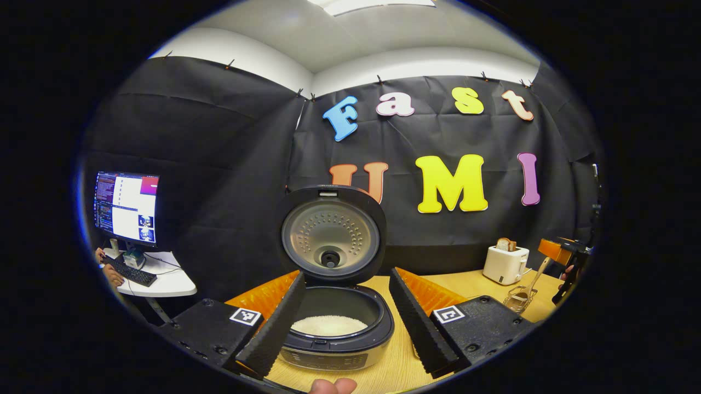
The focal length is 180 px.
point (467, 142) depth value: 63.3 cm
point (228, 117) distance from lens: 64.5 cm
viewer distance to point (419, 173): 74.5 cm
